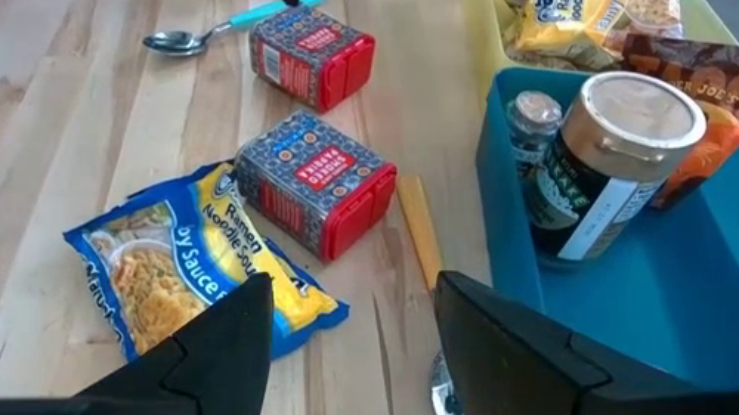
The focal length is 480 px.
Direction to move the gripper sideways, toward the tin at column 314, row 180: left.
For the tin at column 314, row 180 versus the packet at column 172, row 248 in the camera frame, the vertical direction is up.
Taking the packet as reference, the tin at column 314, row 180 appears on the right side in the photo.
